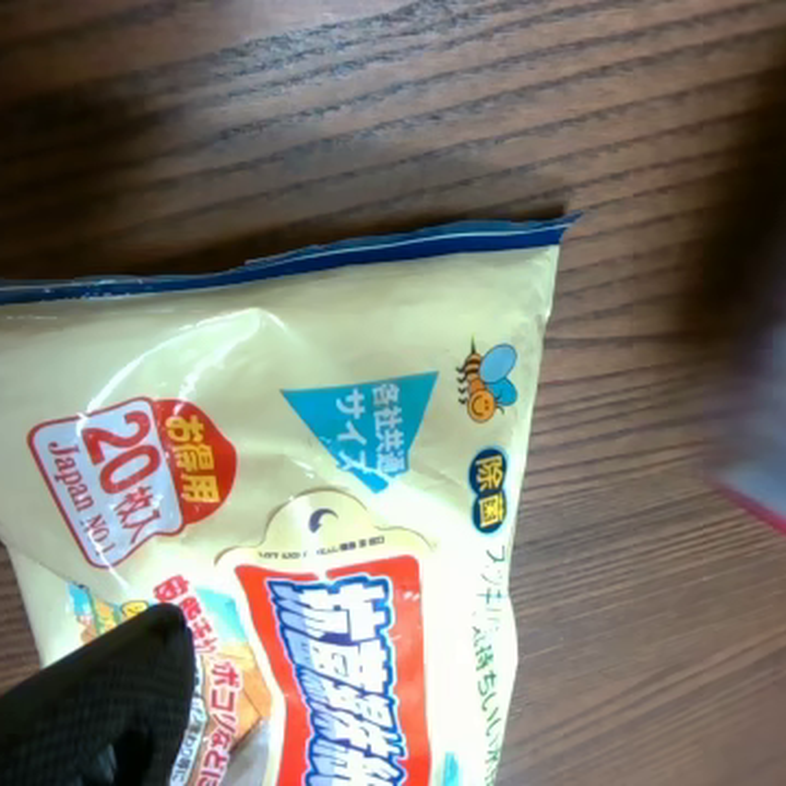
Measured sideways from the fingers, the position of the snack bag at (228, 439) is 0.052m to the left.
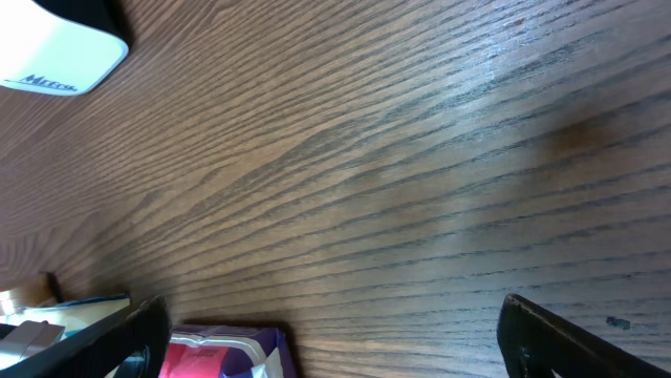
Measured sideways from the fingers, the position of the white scanner at (64, 46) is 0.165m to the left.
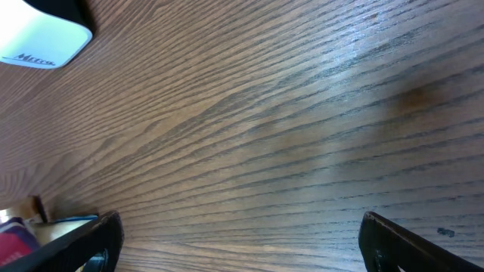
Measured sideways from the fingers, the position of the white scanner at (46, 33) is 0.165m to the left.
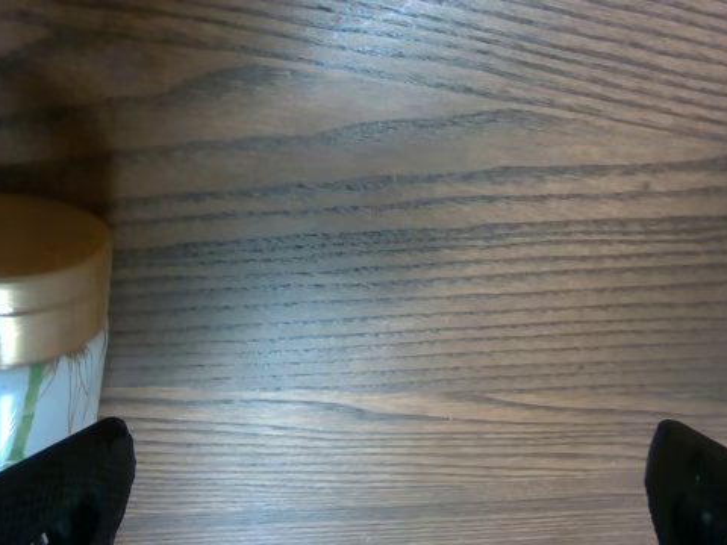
Measured sideways from the fingers, the position of the gold cap at (2, 255) is 0.089m to the left.
